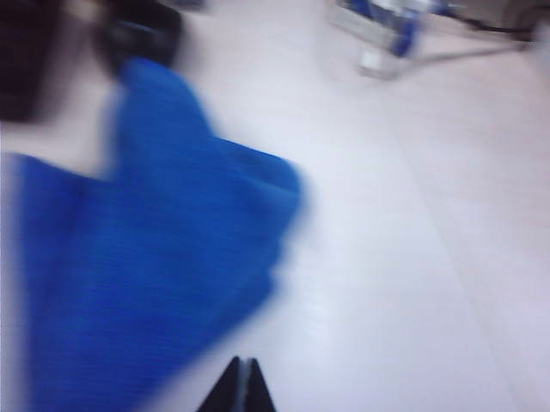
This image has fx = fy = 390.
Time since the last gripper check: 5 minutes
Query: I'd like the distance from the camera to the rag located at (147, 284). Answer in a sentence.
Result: The distance between the lens and the rag located at (147, 284) is 16.3 centimeters.
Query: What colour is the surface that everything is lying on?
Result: White or very pale grey
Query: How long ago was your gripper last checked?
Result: 5 minutes ago
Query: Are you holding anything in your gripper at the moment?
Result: Nothing that I can see
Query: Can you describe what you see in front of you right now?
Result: The view is quite blurry, showing a pale surface with a large piece of crumpled blue fabric on the left. Some dark objects are at the top left, and a blue and white item with what looks like a dark cable is near the top right. A dark pointed tip shows at the bottom edge.
